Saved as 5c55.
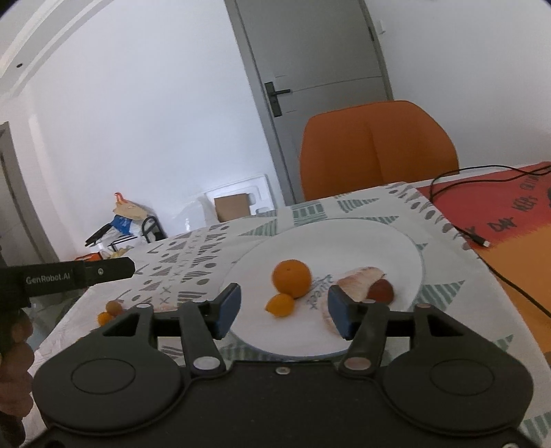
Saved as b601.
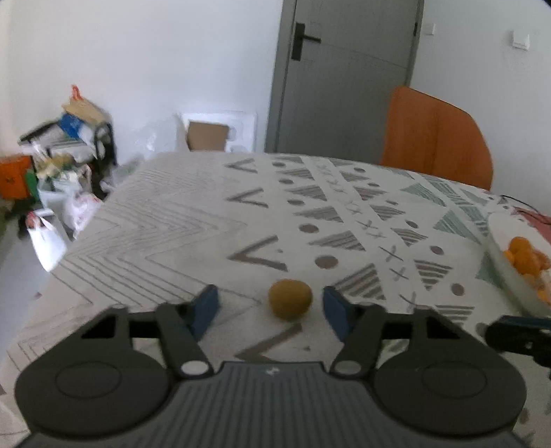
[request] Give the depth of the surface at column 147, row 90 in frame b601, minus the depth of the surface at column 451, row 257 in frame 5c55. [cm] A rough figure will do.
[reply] 105 cm
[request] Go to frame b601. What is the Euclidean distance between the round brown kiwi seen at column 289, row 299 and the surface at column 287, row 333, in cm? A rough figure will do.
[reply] 2 cm
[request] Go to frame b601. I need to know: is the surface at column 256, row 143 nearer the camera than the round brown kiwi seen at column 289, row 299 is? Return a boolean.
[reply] false
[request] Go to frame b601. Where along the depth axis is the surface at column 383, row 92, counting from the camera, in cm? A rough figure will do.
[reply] 144 cm
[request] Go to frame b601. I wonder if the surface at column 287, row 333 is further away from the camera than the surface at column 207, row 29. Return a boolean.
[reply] false
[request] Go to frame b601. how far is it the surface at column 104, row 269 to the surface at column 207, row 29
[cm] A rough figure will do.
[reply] 152 cm
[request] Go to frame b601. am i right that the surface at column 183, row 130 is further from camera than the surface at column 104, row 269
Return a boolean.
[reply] true
